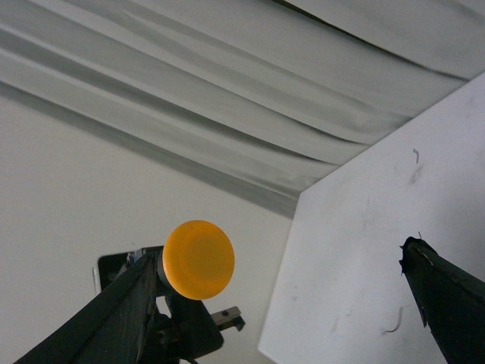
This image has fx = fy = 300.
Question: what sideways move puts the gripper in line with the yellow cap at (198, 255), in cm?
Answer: Just about 3.0 cm to the left.

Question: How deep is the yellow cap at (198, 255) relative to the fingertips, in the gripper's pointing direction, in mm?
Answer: Close to 33 mm.

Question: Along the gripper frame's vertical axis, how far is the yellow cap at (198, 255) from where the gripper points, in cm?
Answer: It's 3.2 cm down in the gripper's frame.

